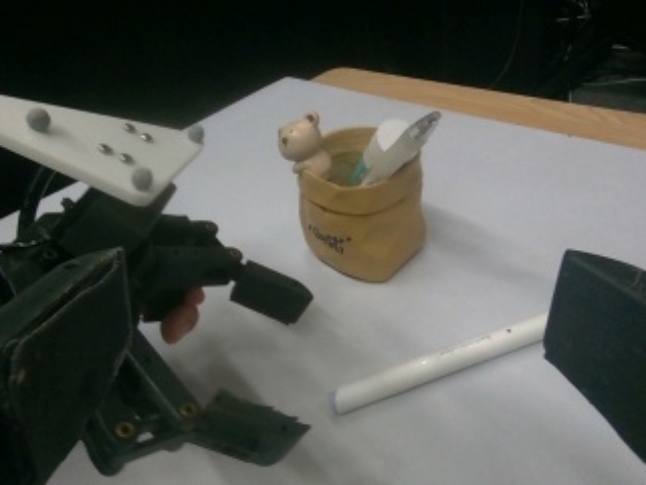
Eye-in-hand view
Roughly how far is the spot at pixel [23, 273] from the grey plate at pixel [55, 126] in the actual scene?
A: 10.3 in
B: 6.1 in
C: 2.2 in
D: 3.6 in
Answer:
C
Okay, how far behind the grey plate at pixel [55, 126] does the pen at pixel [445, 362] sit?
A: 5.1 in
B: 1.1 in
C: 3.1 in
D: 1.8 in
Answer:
C
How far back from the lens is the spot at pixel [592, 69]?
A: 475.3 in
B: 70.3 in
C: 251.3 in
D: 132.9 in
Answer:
B
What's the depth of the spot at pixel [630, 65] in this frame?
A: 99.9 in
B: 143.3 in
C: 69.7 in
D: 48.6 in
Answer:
C
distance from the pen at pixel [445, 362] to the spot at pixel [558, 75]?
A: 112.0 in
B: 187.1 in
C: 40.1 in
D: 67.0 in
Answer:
D
